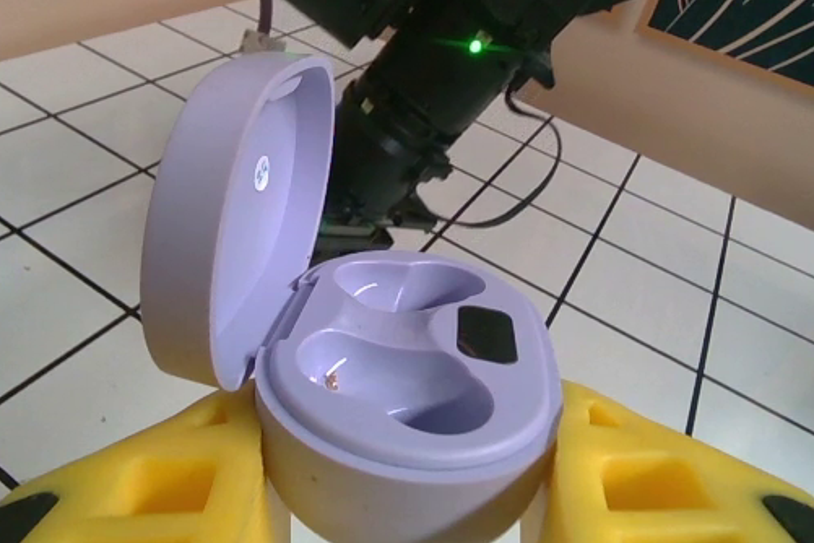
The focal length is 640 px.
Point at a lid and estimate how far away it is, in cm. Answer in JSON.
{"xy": [213, 208], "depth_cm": 6.3}
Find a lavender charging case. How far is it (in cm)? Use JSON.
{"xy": [408, 384], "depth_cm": 8.3}
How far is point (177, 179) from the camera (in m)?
0.06
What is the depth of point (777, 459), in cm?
37.6
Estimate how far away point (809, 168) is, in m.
0.67
